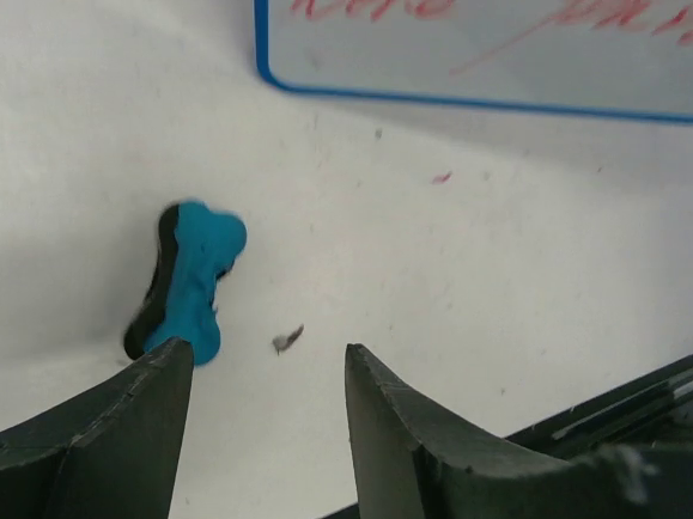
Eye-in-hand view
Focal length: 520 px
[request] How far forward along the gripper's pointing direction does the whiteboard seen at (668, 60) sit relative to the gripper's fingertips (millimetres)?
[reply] approx. 136 mm
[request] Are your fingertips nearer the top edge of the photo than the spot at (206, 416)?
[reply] yes
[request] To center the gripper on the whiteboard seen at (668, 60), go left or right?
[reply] right
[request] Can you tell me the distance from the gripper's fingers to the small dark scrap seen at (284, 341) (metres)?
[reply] approx. 0.135 m
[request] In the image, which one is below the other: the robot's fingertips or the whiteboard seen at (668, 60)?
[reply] the robot's fingertips
